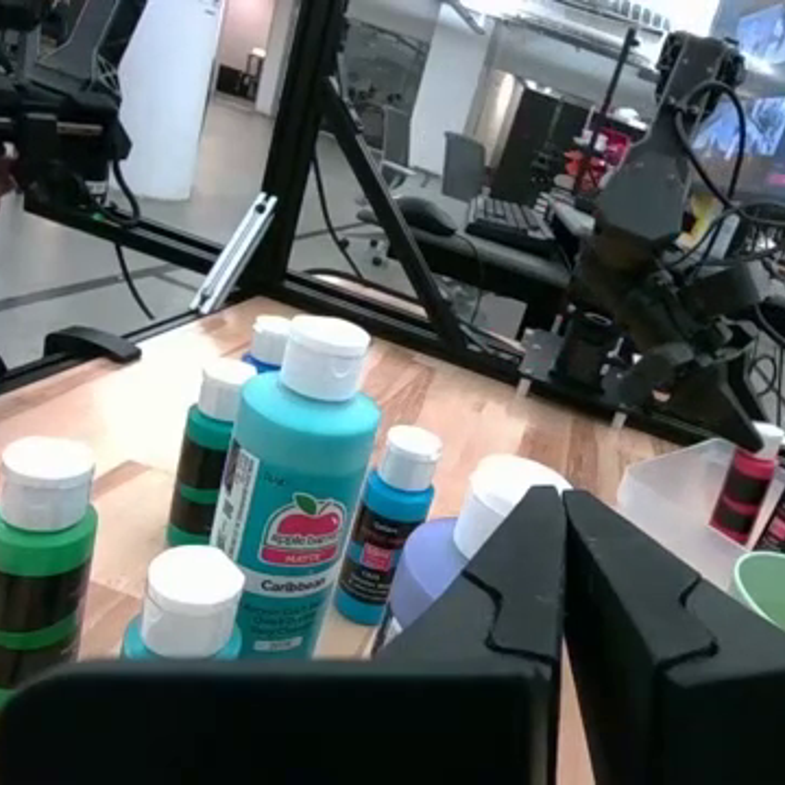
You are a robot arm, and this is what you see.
(1) Which horizontal direction in the image must a gripper holding the taller teal paint bottle near <308, 417> go to deliver it to the white cap near <46, 465>, right or left?
Solution: left
(2) With x increasing rightward, is the step dx from the white cap near <46, 465> to the image centre positive?
Solution: yes
(3) If the gripper sweeps from the far left of the camera view to the far right, does it pass the taller teal paint bottle near <308, 417> after or before passing its current position?
Solution: before
